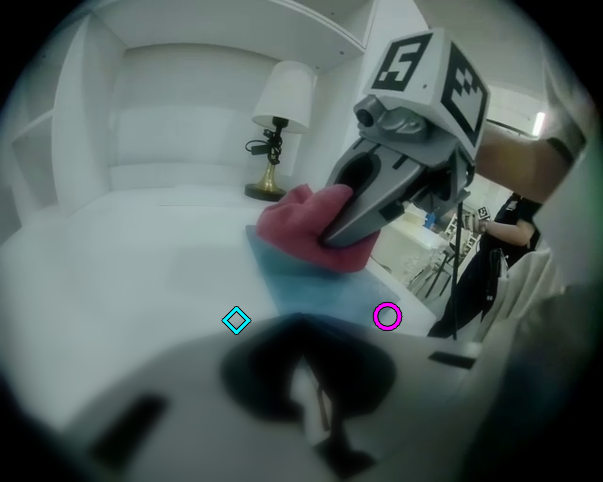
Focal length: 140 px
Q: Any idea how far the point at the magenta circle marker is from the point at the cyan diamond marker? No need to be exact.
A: Best guess: 16 centimeters.
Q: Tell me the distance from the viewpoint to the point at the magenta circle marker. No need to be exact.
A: The depth is 14 centimeters.
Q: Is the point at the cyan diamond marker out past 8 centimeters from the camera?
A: yes
